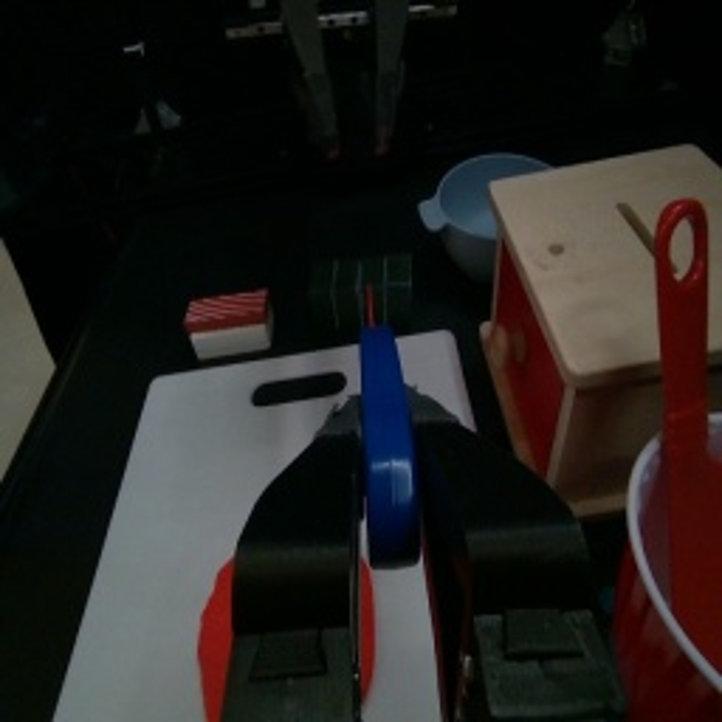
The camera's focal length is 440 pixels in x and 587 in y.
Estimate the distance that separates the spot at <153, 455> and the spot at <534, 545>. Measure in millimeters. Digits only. 355
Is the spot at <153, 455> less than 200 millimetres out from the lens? No
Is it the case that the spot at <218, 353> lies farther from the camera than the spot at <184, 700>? Yes
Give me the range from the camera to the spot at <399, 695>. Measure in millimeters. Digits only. 241
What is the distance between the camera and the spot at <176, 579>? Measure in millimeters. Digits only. 299
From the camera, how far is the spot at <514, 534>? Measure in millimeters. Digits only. 75
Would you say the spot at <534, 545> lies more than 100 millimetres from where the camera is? No
